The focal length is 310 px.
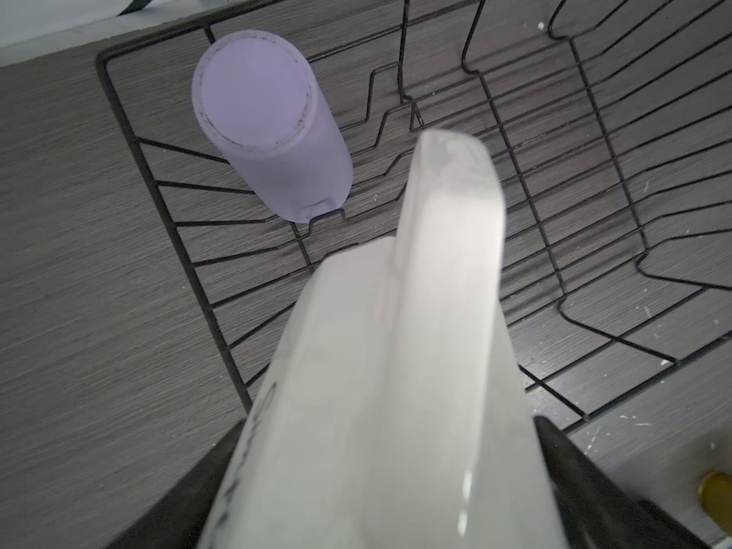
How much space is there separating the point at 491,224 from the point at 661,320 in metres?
0.413

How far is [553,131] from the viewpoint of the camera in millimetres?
303

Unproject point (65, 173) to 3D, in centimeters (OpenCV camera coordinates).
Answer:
(-26.7, -8.5, 29.0)

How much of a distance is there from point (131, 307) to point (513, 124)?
1.339 ft

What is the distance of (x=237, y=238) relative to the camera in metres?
0.297

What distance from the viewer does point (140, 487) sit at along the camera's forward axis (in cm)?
29.3

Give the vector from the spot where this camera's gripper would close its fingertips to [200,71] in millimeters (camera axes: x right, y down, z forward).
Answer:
(-79, -131, 40)

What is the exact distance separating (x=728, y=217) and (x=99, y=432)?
0.691 meters

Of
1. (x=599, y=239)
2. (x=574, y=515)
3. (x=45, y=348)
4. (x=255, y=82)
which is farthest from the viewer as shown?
(x=599, y=239)

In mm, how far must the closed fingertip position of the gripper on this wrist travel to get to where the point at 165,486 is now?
302

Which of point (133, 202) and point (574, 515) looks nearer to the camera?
point (574, 515)

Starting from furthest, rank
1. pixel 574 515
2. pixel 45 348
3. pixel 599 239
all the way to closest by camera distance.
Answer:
1. pixel 599 239
2. pixel 45 348
3. pixel 574 515

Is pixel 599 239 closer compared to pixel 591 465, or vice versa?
pixel 591 465

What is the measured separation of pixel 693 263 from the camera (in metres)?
0.328

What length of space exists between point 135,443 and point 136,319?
10.3 cm

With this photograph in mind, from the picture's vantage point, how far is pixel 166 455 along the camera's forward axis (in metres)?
0.295

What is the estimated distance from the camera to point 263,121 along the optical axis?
13.8 centimetres

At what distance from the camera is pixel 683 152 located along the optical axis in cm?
32.4

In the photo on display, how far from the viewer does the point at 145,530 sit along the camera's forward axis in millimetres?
65

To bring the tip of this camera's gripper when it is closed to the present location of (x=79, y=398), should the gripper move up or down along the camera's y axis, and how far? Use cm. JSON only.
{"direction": "down", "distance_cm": 5.4}

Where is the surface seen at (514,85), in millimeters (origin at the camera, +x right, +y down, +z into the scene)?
(158, -189, 309)

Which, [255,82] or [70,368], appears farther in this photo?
[70,368]

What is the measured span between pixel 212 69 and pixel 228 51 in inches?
0.44

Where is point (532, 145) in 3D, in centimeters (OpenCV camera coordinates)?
(17.8, -12.9, 31.0)

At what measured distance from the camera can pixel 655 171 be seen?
0.322 meters

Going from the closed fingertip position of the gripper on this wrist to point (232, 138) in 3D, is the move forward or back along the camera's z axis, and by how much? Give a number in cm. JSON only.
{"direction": "forward", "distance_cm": 4.0}

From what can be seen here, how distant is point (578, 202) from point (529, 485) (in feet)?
1.111
